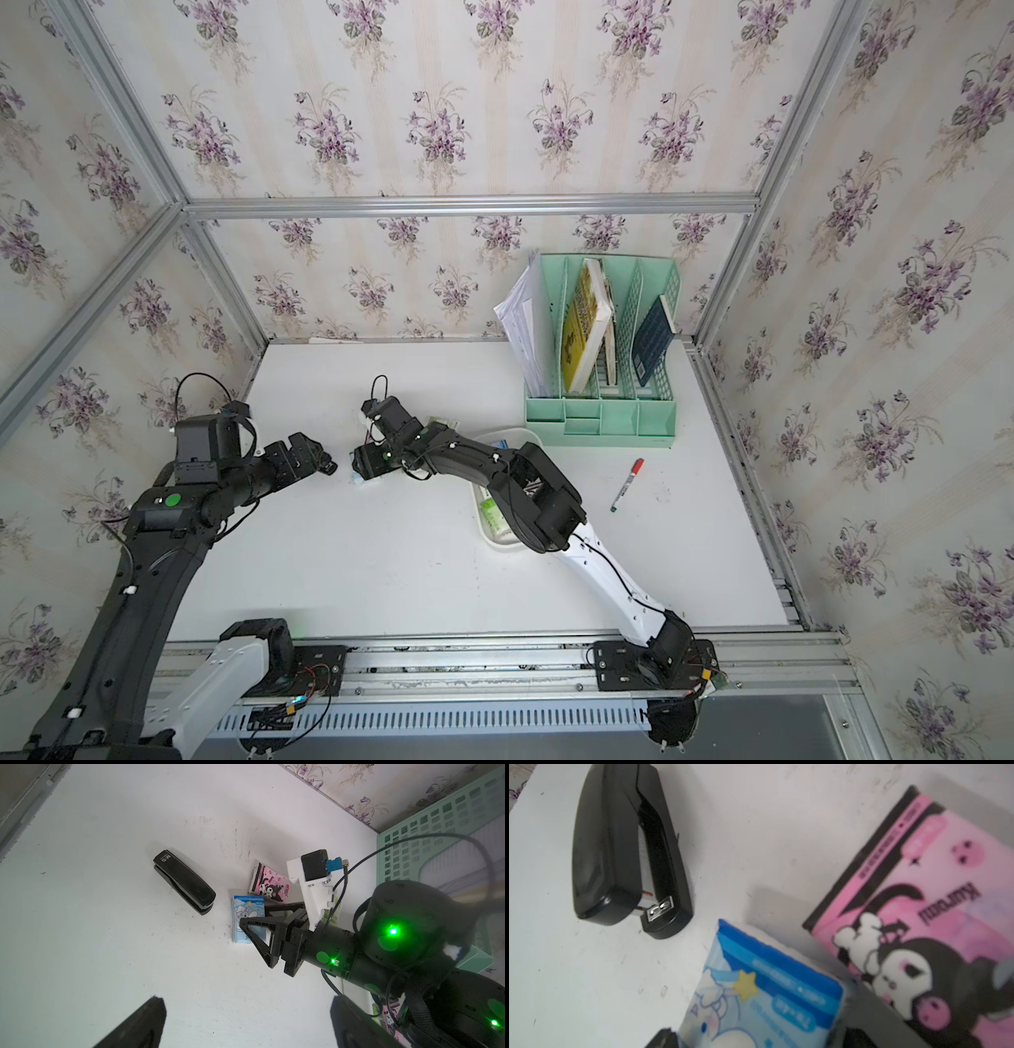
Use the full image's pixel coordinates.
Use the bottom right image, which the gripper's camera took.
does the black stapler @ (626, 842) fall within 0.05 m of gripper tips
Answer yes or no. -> No.
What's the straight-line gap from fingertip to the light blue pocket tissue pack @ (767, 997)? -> 1.0 in from the fingertips.
